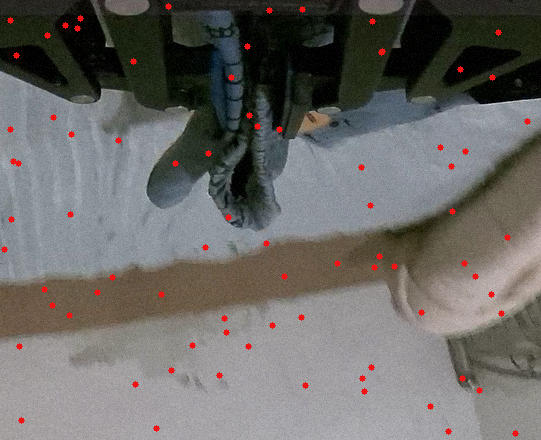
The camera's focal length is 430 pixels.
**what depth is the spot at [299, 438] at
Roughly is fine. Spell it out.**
One hundred thirty-three centimetres

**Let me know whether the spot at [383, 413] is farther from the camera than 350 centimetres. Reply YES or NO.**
NO

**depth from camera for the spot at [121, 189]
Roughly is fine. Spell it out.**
Thirty-seven centimetres

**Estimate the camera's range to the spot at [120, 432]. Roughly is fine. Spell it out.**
One hundred eleven centimetres

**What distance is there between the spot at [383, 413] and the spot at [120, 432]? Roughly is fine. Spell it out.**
Ninety-seven centimetres

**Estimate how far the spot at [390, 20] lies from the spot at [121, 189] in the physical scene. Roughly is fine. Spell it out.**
Thirty-five centimetres

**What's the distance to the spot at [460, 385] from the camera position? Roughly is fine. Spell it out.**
One hundred sixty-eight centimetres

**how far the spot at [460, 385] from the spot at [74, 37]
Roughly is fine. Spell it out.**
One hundred ninety-nine centimetres

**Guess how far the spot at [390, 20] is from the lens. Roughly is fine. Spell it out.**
Six centimetres

